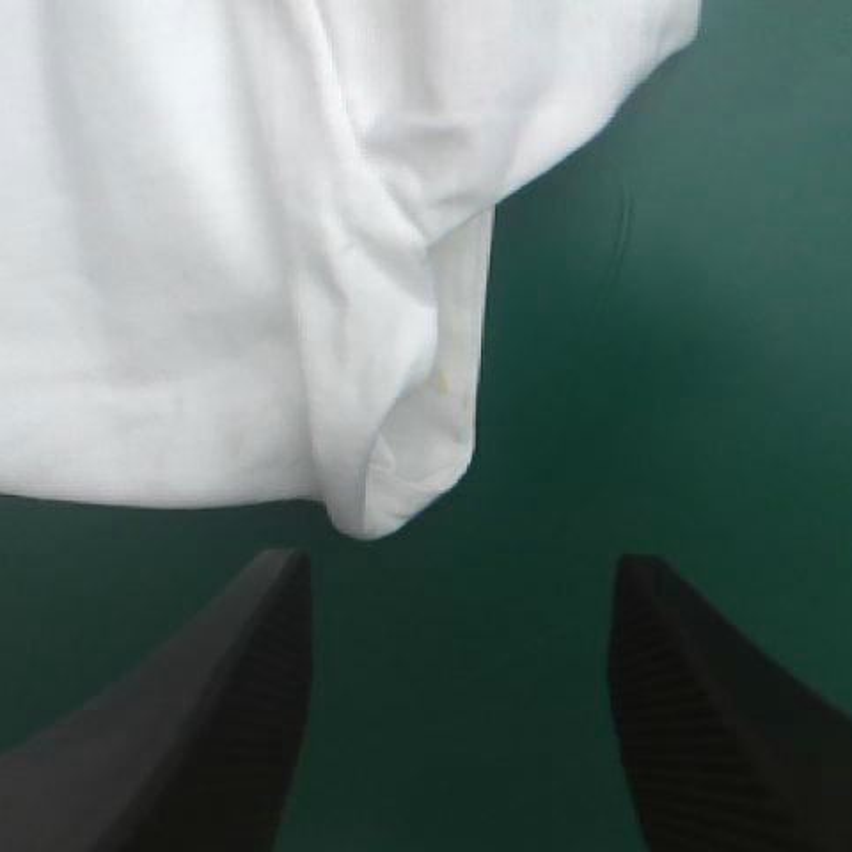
how much to move the arm left or right and up or down so it lines up with the white T-shirt at (x=190, y=226)
Roughly is fine.
5 cm left and 4 cm up.
Using the camera on the wrist, should the hand be nudged up or down to point right at the short sleeve at (x=471, y=96)?
Move up in the image.
Advance the TCP 5 cm along its approach direction: would it remain short of the short sleeve at (x=471, y=96)? Yes or no?
No
What is the distance between the camera and the white T-shirt at (x=190, y=226)? Roughly is fine.
It's 16 cm away.
